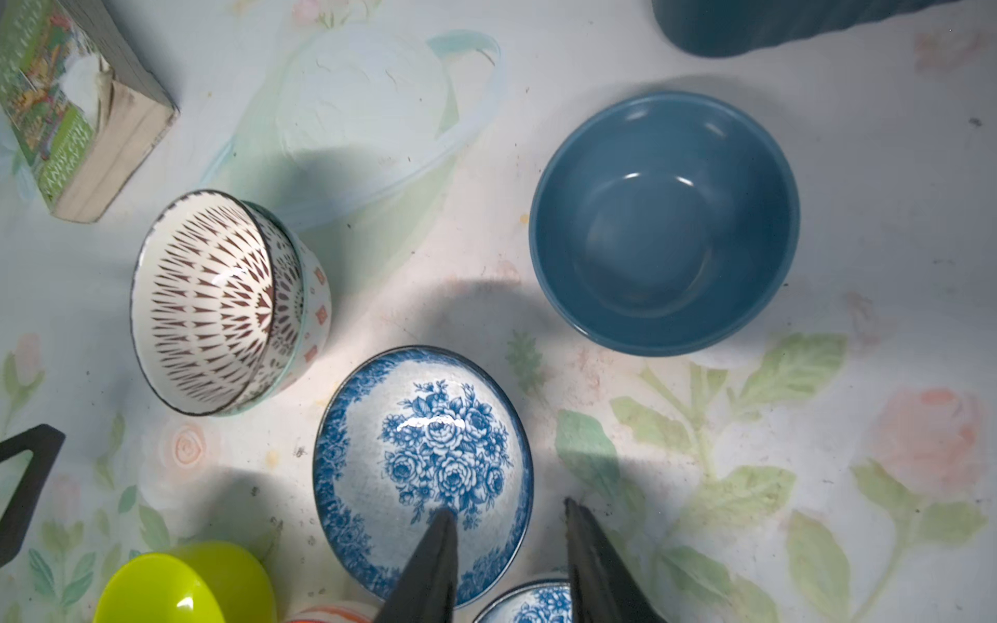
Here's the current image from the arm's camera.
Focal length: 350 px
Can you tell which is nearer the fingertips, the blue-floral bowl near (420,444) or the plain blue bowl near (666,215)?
The blue-floral bowl

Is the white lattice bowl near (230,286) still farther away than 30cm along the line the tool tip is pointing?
No

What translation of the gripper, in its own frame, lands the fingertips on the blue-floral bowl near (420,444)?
4.8cm to the left, then 6.7cm down, then 9.2cm forward

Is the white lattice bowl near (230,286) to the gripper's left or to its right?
Left

